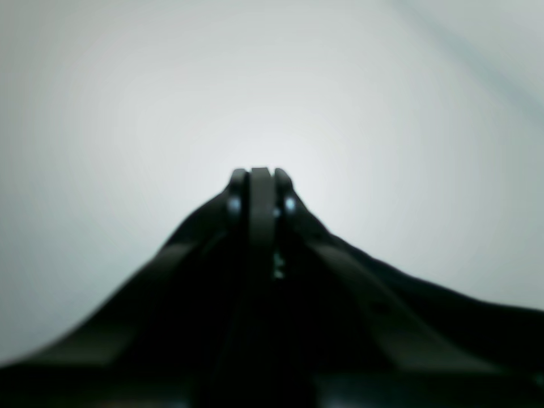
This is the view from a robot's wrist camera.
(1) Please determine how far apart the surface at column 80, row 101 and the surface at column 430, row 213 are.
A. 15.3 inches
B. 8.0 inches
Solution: B.
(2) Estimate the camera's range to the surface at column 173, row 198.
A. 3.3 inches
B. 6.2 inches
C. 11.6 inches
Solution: B.
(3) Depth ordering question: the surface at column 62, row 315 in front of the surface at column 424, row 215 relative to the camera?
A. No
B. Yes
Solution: B.
